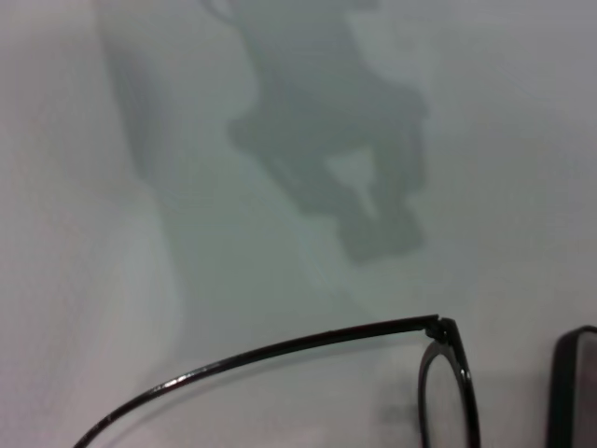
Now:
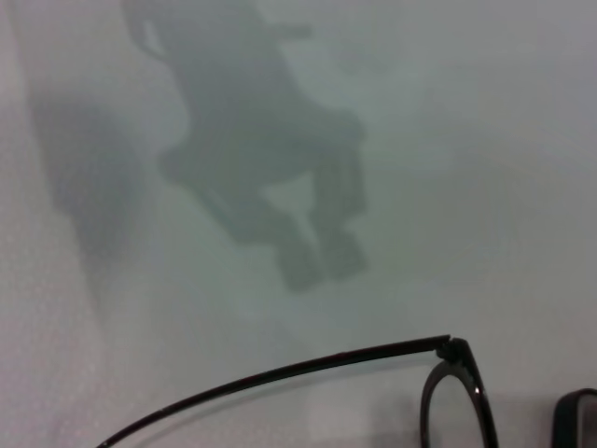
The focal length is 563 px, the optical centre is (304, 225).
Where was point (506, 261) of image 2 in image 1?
[513, 206]
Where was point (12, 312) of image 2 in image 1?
[34, 235]
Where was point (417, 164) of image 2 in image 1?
[429, 110]
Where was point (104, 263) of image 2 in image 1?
[122, 193]
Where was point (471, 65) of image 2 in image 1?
[487, 14]
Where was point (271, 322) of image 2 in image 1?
[282, 255]
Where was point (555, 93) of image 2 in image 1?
[570, 45]
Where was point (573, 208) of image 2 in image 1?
[582, 158]
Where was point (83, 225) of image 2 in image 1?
[102, 156]
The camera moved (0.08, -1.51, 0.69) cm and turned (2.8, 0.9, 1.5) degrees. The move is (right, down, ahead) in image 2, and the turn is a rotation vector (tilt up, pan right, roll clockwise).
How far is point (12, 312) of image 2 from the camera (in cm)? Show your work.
Same point in image 1: (34, 235)
Lens distortion: small
Without the rotation = (34, 235) rotated by (-2.8, -0.9, -1.5) degrees = (23, 270)
Shift in y = 270 − 312 = -42 px
Pixels from centre = 270 − 225 = 45 px
Depth = (focal length × move down − pixels from centre × move ahead) ÷ shift = (563 × (-1.51) − 45 × 0.69) ÷ (-42) = (-850.13 − 31.05) ÷ (-42) = -881.18 ÷ (-42) = 21.0 cm
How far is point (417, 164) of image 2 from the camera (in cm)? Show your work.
Same point in image 1: (429, 110)
Lens distortion: small
Without the rotation = (429, 110) rotated by (-2.8, -0.9, -1.5) degrees = (416, 136)
Shift in y = 136 − 164 = -28 px
Pixels from centre = 136 − 225 = -89 px
Depth = (focal length × move down − pixels from centre × move ahead) ÷ shift = (563 × (-1.51) − (-89) × 0.69) ÷ (-28) = (-850.13 − (-61.41)) ÷ (-28) = -788.72 ÷ (-28) = 28.2 cm
